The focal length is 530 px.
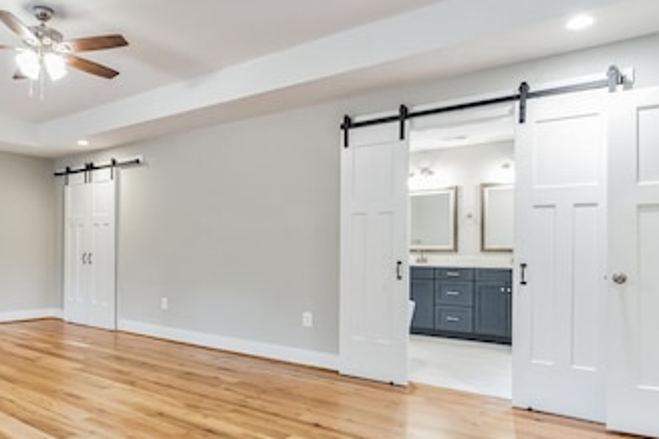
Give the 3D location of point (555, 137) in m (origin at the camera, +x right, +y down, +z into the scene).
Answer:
(1.43, -0.53, 3.95)

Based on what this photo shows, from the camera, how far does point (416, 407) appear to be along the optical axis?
148 inches

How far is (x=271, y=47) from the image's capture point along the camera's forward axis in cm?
423

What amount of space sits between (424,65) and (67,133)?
4.26 m

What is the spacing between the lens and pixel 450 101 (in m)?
4.29

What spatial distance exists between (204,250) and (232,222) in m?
0.49

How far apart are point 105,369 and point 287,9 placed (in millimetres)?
3216

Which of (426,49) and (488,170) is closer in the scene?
(426,49)

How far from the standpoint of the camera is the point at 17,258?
6.63 metres

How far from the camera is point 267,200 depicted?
5.17 m

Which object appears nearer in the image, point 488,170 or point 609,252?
point 609,252

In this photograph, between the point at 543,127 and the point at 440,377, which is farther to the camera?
the point at 440,377

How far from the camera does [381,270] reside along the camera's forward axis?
444 centimetres

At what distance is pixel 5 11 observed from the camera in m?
3.02

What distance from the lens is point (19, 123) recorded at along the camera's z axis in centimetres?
602

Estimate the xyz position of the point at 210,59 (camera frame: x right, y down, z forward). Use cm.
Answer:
(-103, -134, 439)

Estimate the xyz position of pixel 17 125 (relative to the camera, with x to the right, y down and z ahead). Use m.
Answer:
(-3.90, -1.18, 6.00)

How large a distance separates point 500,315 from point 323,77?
3701mm

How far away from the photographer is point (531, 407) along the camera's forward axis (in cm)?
387

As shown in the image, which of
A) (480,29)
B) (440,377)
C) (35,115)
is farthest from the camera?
(35,115)

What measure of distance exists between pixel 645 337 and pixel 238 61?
3437 millimetres

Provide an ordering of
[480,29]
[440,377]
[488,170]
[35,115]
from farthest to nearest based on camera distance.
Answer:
1. [488,170]
2. [35,115]
3. [440,377]
4. [480,29]

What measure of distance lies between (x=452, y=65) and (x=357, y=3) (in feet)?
2.86
